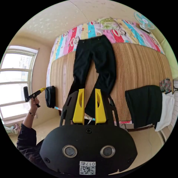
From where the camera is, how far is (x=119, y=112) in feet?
1.180

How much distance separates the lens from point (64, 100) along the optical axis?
589 millimetres

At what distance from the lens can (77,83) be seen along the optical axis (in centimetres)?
48.7

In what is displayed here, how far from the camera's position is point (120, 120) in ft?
1.170

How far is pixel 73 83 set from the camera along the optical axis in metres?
0.492

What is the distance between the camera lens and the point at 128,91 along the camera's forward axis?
316 millimetres

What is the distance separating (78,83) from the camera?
486mm

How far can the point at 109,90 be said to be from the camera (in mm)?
380
